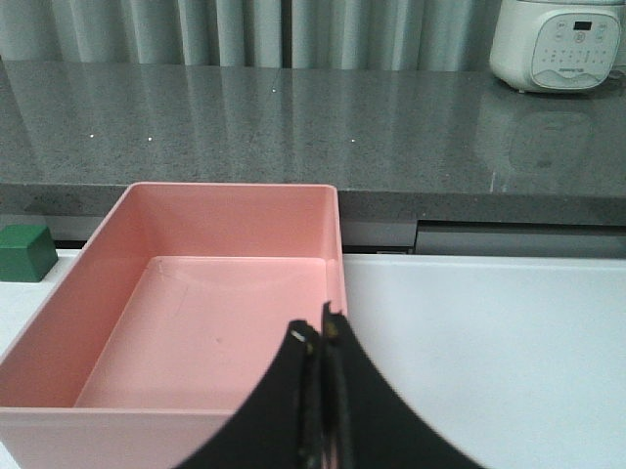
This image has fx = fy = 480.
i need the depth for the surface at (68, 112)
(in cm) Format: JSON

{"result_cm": 80.0}

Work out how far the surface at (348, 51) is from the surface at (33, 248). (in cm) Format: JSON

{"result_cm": 81.5}

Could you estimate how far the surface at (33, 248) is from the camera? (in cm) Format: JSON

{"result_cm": 55.5}

